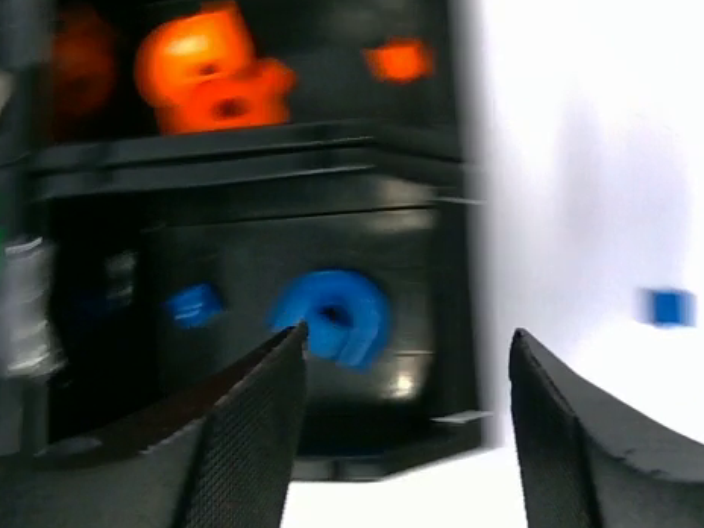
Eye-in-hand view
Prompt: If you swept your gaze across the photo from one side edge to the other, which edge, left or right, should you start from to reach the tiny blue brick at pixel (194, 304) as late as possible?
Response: Right

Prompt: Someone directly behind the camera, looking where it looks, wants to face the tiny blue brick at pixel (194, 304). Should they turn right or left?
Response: Left

